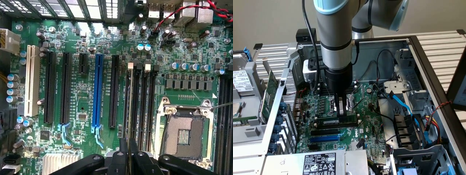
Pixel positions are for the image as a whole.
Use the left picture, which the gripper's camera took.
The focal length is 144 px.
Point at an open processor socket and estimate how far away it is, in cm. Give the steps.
Location: (184, 133)
Opposite edges: (154, 131), (212, 134)
Size in pixels = √((212 - 154)² + (134 - 131)²) = 58 px
Actual size ≈ 7.9 cm
Distance from the camera = focal length · actual size / size in pixels = 144 · 7.9 / 58 = 19.6 cm
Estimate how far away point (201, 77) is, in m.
0.189
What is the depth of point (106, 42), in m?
0.187
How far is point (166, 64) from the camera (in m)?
0.188
